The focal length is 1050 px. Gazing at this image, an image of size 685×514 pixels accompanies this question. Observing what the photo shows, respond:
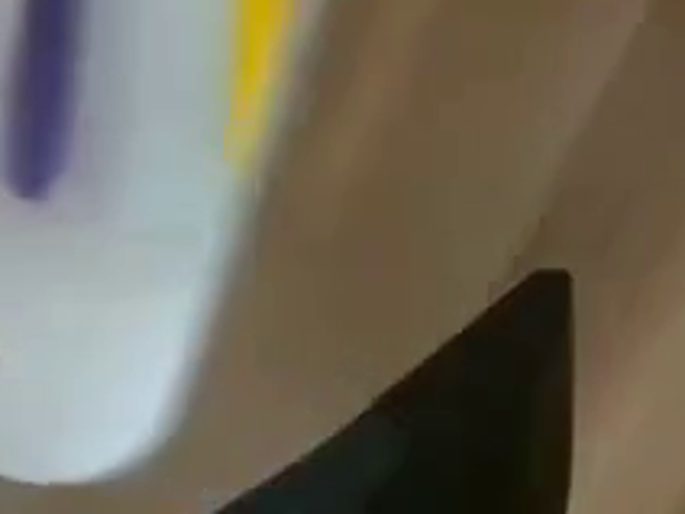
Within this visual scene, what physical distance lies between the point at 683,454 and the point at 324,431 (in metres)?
0.093

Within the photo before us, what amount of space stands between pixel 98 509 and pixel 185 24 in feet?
0.445

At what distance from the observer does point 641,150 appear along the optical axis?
0.781 feet

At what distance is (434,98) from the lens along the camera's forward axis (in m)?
0.244

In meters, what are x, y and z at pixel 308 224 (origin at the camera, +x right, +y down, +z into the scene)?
(-0.007, -0.008, 0.263)

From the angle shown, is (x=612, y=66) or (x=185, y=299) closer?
(x=612, y=66)

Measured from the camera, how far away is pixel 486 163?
0.813 ft

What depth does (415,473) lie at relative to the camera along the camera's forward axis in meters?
0.067

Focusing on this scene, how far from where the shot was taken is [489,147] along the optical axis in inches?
9.67

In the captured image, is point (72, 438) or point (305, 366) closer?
point (72, 438)

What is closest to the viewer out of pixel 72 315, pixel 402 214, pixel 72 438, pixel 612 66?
pixel 72 438

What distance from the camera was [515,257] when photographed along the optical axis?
0.840 ft

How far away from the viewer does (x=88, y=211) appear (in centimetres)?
27.3

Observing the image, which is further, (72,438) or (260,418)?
(260,418)

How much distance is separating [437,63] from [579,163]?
0.041 metres

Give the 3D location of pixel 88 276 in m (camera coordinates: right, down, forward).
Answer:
(-0.059, 0.004, 0.280)

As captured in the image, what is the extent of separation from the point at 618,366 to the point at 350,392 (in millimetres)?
69

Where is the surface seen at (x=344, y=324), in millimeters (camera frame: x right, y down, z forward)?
(2, 17, 273)

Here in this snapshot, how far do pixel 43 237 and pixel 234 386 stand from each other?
0.190 ft

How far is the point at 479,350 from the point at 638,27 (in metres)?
0.163

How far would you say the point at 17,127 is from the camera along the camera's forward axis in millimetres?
267

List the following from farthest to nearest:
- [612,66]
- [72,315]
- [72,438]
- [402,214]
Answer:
1. [72,315]
2. [402,214]
3. [612,66]
4. [72,438]

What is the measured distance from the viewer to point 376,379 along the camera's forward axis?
0.910 ft
